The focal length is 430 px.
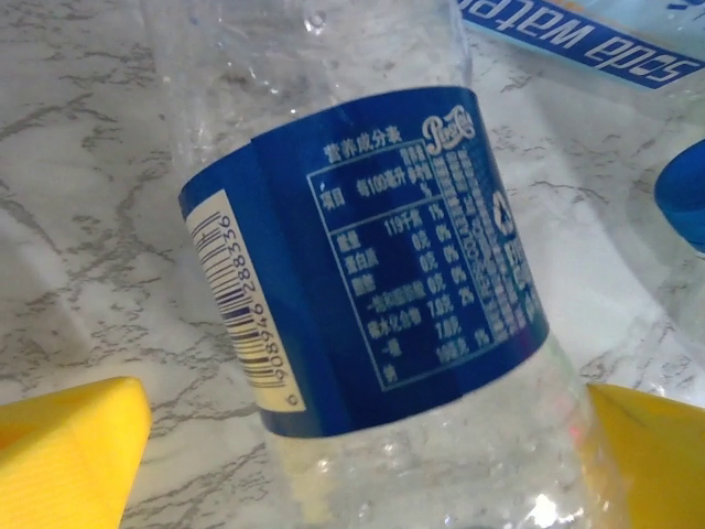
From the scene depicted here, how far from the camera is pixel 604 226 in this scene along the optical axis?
0.137 meters

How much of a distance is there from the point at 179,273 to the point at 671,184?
0.131 metres

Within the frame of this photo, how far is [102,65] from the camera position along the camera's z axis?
0.094 m

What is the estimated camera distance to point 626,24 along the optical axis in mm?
110

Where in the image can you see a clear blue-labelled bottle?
(364, 265)

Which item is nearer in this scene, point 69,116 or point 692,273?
point 69,116

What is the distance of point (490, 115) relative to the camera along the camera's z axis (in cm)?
12.4

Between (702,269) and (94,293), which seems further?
(702,269)

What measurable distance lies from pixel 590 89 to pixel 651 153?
0.032 metres

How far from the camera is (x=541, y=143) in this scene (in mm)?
129

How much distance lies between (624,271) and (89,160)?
15.5cm

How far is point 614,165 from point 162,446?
0.153 m

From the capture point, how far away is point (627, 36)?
0.375ft

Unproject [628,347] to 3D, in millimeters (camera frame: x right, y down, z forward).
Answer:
(91, 28, 140)

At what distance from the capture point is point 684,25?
10.9 centimetres

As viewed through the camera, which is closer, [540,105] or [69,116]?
[69,116]

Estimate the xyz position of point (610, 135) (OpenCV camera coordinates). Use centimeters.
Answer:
(8.4, -4.1, 13.8)

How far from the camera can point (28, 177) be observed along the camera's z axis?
0.294 ft
